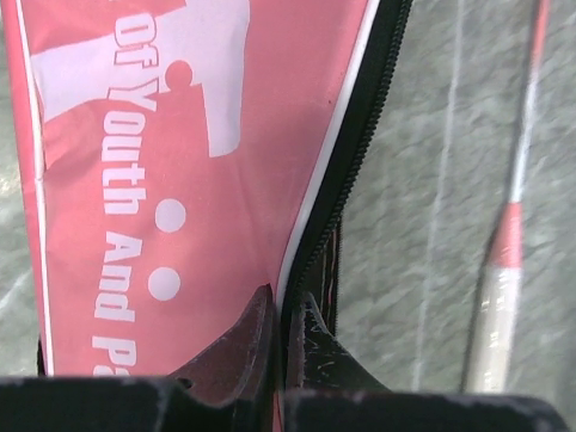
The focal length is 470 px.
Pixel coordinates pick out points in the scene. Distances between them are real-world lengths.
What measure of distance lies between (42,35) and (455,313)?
28.4 centimetres

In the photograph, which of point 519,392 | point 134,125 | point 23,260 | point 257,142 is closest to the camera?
point 257,142

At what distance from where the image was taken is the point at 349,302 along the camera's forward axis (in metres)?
0.29

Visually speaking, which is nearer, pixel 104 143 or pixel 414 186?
pixel 104 143

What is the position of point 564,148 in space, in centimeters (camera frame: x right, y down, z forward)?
(20.2, -4.9, 33.4)

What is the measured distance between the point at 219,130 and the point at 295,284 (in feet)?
0.21

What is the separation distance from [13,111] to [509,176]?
29.8cm

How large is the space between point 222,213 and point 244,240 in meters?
0.01

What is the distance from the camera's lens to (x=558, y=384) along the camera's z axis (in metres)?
0.35

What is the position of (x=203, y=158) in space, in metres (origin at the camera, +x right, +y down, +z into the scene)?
(-0.030, -0.020, 0.169)

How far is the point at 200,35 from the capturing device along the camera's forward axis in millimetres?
171

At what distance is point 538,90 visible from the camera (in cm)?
32.4

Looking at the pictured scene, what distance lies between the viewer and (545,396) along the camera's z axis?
344mm

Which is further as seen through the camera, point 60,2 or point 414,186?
point 414,186

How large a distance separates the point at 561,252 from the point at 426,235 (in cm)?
11.9

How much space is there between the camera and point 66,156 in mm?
193

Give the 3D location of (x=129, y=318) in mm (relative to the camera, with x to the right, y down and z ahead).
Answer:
(-59, 38, 175)

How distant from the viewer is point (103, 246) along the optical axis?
18.1cm

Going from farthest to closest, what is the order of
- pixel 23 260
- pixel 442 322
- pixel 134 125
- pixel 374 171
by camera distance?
pixel 442 322 → pixel 374 171 → pixel 23 260 → pixel 134 125

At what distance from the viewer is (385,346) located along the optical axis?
0.988ft

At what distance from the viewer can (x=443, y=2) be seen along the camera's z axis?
0.30 metres

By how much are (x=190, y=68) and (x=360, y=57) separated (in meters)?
0.07

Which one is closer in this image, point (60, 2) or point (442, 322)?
point (60, 2)
